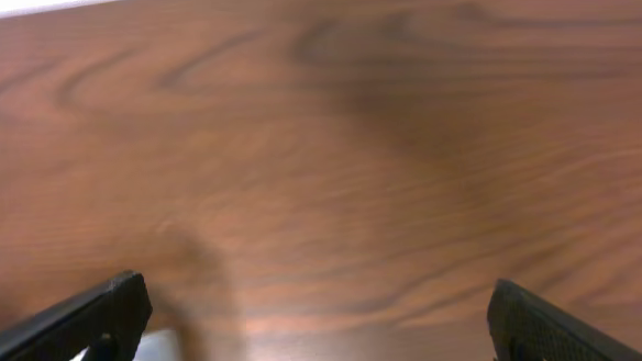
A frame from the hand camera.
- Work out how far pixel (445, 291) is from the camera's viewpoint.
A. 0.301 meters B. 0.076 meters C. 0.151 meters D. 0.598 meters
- A
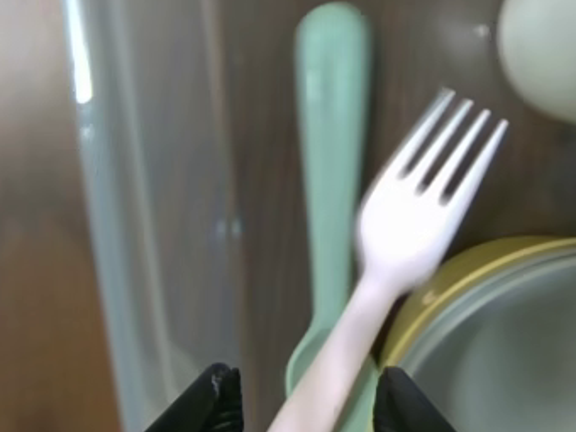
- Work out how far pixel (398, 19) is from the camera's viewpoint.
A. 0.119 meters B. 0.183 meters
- B
